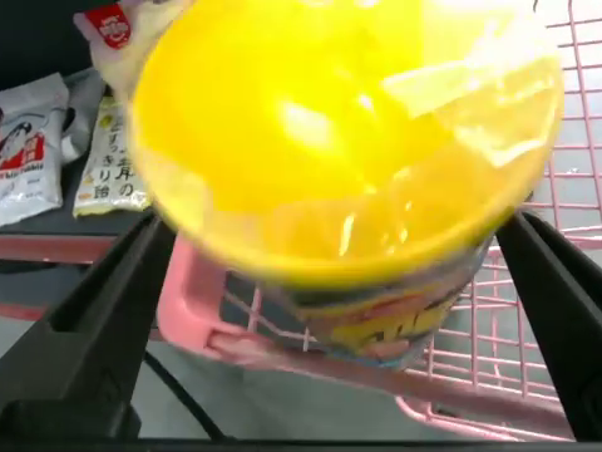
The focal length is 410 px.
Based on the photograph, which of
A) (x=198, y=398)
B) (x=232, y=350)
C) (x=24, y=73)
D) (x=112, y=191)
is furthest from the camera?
(x=198, y=398)

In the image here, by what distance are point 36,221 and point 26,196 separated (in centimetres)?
3.8

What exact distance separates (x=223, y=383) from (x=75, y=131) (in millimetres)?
593

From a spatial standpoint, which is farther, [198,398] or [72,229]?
[198,398]

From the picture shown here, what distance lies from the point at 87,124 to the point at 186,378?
1.963 feet

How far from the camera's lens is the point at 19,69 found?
70.1 cm

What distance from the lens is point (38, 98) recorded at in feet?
2.027

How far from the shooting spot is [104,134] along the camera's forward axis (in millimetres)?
552

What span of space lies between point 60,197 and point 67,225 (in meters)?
0.050

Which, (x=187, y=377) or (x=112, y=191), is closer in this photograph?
(x=112, y=191)

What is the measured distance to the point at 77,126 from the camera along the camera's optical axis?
60.1 cm

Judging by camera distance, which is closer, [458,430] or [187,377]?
[458,430]

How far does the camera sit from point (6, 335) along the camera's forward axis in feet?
3.855

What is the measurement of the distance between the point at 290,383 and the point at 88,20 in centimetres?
72.2

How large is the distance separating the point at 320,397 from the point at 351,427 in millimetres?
80

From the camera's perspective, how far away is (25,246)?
0.590 metres

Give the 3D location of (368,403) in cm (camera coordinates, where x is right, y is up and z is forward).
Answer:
(12.7, -33.7, 77.8)

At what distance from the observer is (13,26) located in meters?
0.613

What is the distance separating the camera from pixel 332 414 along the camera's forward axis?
0.795 meters

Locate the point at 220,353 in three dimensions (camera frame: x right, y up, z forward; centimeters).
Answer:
(-3.0, -4.8, 15.4)

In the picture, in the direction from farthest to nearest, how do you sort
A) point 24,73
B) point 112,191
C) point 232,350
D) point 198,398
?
1. point 198,398
2. point 24,73
3. point 112,191
4. point 232,350

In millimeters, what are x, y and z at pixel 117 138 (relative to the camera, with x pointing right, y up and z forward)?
(-241, 114, 537)

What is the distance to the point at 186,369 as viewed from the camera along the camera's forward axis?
94.6 cm
